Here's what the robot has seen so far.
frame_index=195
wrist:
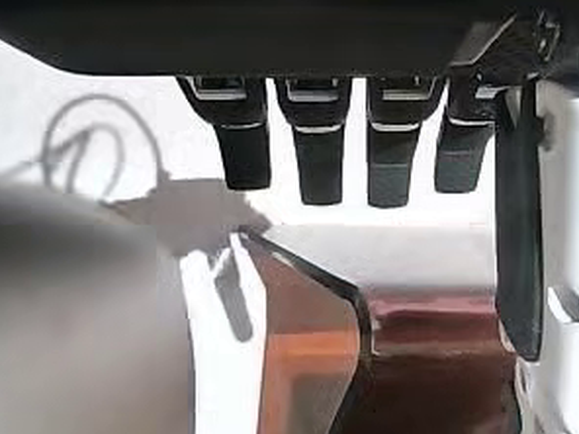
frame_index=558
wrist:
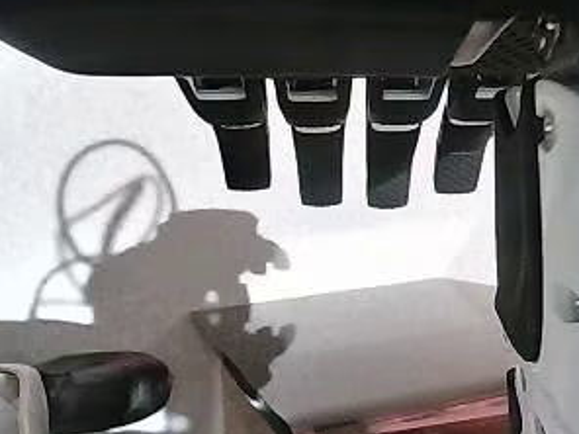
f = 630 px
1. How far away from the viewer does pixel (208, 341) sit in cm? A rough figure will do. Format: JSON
{"estimate_cm": 58}
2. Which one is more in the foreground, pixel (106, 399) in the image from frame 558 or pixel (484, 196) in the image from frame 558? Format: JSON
{"estimate": "pixel (106, 399) in the image from frame 558"}
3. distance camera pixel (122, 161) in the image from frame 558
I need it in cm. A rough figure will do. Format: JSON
{"estimate_cm": 59}
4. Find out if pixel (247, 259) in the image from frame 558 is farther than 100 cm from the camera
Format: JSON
{"estimate": false}
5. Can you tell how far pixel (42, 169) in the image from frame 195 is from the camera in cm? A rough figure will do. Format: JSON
{"estimate_cm": 59}
